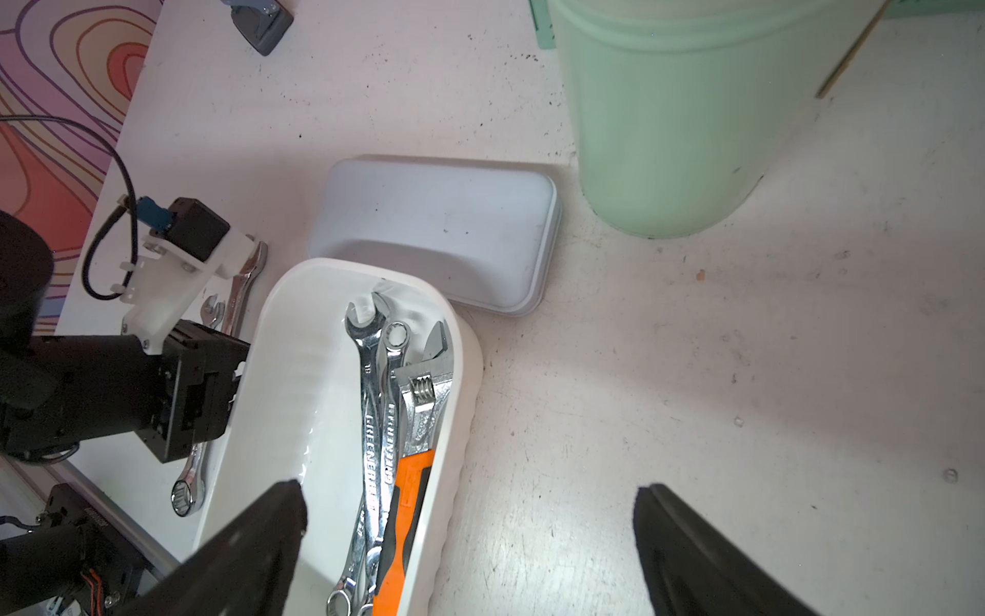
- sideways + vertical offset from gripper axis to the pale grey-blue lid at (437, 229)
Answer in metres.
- You'd move 0.033 metres to the left and 0.022 metres up.
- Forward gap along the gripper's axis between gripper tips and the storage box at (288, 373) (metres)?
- 0.153 metres in the pointing direction.
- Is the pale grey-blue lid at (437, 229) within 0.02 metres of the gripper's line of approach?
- no
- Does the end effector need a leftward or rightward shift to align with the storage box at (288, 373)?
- Left, no doubt.
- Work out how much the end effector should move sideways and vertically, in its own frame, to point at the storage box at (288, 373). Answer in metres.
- In the end effector's frame, pointing the fingers straight at the storage box at (288, 373) calls for a shift of 0.149 metres to the left and 0.073 metres down.
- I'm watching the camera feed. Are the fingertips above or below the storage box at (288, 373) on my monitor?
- In the picture, the fingertips are below the storage box at (288, 373).
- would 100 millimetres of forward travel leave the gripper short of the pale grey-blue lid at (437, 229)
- yes
